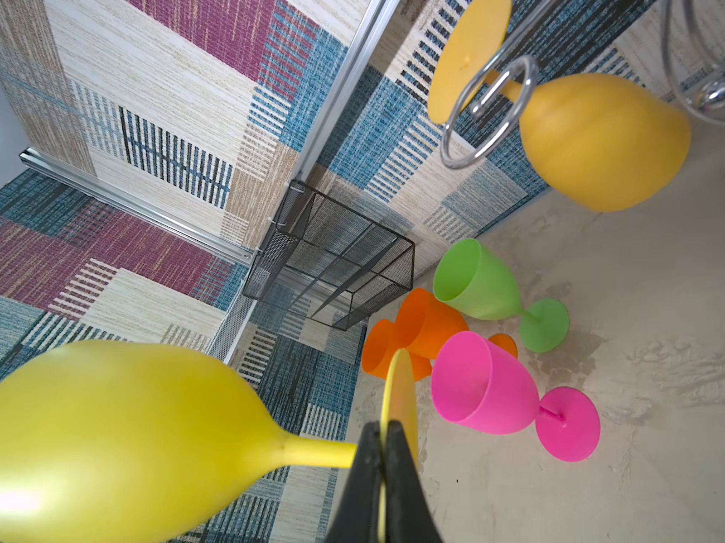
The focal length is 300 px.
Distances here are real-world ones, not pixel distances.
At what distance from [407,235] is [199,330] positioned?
1.904ft

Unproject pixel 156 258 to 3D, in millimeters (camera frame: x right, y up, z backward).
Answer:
(-534, 33, -834)

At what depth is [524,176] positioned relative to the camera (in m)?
0.547

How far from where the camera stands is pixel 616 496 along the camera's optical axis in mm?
280

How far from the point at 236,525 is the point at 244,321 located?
1.388 feet

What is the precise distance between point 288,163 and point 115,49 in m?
0.303

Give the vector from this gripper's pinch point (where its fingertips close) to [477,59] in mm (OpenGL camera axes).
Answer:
(60, 165, -77)

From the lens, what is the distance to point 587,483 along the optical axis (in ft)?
0.999

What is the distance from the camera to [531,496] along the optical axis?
0.348 metres

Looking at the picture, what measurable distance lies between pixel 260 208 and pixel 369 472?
75.7 cm

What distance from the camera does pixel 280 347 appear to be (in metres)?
0.900

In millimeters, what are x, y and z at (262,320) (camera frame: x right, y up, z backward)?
(-285, -129, -905)

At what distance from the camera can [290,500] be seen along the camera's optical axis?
769 millimetres

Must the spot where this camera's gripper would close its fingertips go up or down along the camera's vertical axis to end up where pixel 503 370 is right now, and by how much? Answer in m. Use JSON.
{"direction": "down", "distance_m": 0.033}

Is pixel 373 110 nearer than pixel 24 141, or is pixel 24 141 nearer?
pixel 373 110

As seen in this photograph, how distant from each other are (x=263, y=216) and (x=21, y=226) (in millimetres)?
509

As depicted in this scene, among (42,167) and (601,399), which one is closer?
(601,399)

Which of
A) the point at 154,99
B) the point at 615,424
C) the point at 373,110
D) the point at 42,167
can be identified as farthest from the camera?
the point at 42,167

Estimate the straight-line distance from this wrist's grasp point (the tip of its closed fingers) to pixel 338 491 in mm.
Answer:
816

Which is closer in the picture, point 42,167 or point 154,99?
point 154,99

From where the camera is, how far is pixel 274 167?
0.653 metres

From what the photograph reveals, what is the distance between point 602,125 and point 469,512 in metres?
0.453

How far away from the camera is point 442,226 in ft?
2.240

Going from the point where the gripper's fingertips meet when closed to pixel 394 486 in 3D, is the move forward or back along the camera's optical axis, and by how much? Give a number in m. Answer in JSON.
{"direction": "back", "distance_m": 0.027}

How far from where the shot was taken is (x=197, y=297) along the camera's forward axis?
84.6 centimetres

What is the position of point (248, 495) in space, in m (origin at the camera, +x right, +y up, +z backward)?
(-0.264, -0.486, -0.736)

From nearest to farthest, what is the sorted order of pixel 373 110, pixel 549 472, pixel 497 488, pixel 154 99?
pixel 549 472 → pixel 497 488 → pixel 373 110 → pixel 154 99
